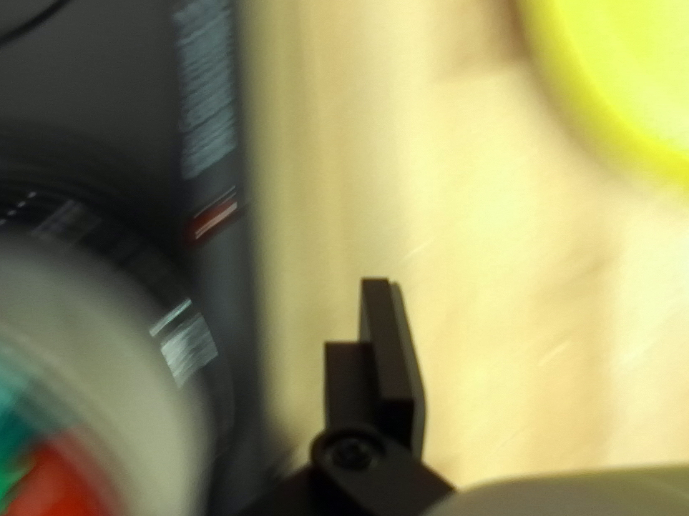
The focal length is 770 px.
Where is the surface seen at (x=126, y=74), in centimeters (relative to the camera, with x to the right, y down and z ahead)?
(-7.5, -6.3, 26.3)

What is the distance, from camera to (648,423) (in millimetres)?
355

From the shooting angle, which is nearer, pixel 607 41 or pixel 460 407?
pixel 607 41

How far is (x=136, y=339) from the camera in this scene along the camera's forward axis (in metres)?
0.237

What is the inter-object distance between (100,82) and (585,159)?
192mm

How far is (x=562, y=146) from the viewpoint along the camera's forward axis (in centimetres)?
32.0

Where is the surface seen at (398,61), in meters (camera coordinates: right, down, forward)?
(0.021, -0.079, 0.315)

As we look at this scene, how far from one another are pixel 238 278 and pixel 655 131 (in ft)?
0.565

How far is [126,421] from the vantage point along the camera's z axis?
0.200 m

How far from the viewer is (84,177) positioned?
0.274m

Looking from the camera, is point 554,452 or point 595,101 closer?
point 595,101

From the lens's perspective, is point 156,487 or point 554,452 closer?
point 156,487

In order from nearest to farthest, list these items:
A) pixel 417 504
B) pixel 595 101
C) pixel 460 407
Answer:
1. pixel 417 504
2. pixel 595 101
3. pixel 460 407

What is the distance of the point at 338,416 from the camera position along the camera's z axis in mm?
115

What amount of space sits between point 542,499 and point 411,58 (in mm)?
260

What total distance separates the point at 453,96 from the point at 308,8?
68 mm

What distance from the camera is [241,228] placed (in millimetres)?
283

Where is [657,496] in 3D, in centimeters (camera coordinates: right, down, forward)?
(3.1, 2.4, 7.6)

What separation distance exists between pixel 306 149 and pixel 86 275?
0.386ft

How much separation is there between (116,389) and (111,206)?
3.68 inches

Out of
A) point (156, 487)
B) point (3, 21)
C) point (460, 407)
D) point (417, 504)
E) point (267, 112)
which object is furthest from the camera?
point (460, 407)

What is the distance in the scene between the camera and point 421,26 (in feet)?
1.017

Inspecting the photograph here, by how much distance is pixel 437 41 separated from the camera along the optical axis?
31.1 cm
